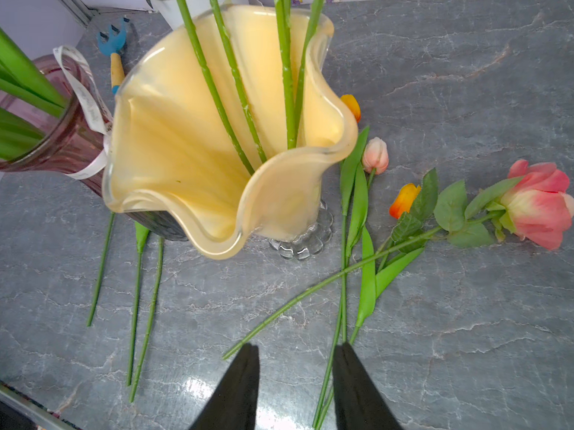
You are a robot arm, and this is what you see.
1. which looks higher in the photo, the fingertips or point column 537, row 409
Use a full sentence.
The fingertips are higher in the photo.
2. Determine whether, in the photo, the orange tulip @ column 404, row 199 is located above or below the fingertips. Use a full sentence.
In the photo, the orange tulip @ column 404, row 199 is above the fingertips.
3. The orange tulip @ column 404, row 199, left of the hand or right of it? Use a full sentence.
To reach the orange tulip @ column 404, row 199, the hand has to go right.
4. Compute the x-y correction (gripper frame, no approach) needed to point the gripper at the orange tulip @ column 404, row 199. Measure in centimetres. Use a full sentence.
Aligning the claw with the orange tulip @ column 404, row 199 in the tool frame takes 12.6 centimetres to the right and 2.5 centimetres down.
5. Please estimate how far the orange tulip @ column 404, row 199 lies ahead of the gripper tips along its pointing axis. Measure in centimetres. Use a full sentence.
Only counting the approach direction, the orange tulip @ column 404, row 199 is forward of the fingertip plane by 20.6 centimetres.
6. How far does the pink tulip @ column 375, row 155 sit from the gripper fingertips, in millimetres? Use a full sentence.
The distance from the fingertips to the pink tulip @ column 375, row 155 is 274 millimetres.
